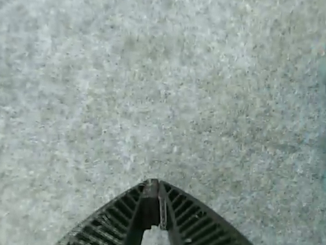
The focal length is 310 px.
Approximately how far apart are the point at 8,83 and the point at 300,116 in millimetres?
132

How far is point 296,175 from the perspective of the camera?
143 mm

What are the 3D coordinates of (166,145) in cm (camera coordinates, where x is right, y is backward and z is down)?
(0.2, -14.1, 1.0)

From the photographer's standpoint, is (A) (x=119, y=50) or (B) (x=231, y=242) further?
(A) (x=119, y=50)

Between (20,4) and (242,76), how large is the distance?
10.5 centimetres

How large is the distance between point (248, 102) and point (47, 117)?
0.297 ft

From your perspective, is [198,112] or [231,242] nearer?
[231,242]

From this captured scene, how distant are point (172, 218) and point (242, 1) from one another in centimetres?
10.5

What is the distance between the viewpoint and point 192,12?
147 mm

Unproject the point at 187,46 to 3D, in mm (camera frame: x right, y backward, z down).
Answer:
(11, -145, -35)

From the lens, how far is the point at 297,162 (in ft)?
0.47

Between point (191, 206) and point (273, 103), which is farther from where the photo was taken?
point (273, 103)

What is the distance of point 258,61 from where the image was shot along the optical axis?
14.7 centimetres

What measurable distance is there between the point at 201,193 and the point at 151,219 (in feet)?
0.11

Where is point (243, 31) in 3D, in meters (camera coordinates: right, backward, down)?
(0.038, -0.147, -0.042)

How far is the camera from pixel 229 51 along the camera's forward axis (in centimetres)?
14.6

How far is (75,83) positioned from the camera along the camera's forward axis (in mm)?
141

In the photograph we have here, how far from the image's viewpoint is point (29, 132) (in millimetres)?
138

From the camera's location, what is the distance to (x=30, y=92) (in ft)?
0.46

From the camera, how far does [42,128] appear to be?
13.9 cm

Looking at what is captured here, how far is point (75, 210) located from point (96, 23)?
0.274ft
